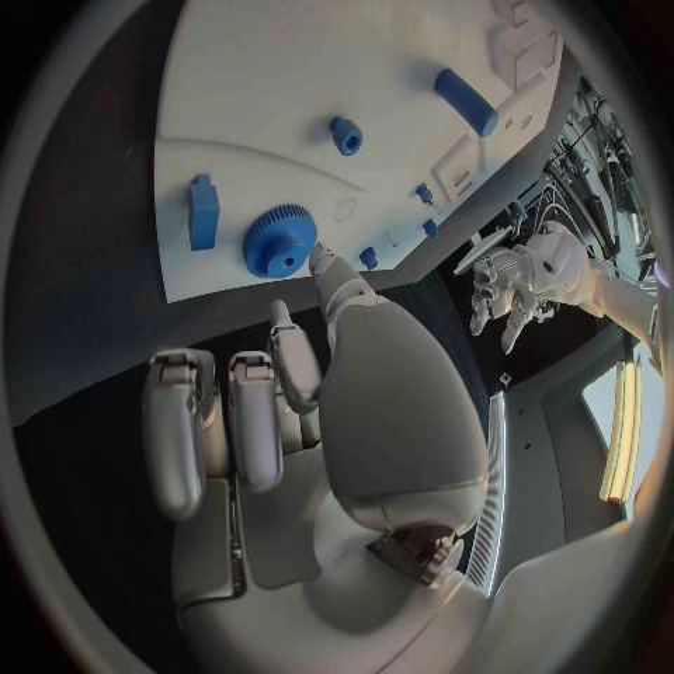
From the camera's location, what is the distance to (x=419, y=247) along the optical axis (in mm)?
355

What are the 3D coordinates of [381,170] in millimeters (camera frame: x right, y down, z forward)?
(38, -101, 121)

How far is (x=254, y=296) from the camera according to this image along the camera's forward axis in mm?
205

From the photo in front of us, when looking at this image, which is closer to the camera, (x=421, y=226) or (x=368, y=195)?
(x=368, y=195)

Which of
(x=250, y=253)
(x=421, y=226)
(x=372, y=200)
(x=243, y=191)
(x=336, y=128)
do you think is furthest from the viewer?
(x=421, y=226)

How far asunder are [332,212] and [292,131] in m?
0.083

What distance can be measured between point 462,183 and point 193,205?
27.7 centimetres

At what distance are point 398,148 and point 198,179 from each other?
0.127m

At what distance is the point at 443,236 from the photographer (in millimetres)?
370

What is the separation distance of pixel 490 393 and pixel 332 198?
3.246 m

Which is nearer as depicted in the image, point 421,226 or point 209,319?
point 209,319

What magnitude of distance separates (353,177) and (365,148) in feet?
0.071

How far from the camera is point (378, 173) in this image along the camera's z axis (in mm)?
122

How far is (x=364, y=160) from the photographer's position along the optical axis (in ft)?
0.345

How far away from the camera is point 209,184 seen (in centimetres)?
6.8

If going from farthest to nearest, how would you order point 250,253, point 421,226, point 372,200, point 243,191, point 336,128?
1. point 421,226
2. point 372,200
3. point 250,253
4. point 243,191
5. point 336,128

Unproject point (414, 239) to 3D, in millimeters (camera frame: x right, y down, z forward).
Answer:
(144, -135, 294)

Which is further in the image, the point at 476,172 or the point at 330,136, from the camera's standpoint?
the point at 476,172

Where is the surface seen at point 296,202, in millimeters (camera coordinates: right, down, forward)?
(-24, -75, 120)

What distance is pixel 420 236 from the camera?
293mm

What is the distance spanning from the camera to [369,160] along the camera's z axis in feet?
0.352

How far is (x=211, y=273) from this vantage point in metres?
0.128

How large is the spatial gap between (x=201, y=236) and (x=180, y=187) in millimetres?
26
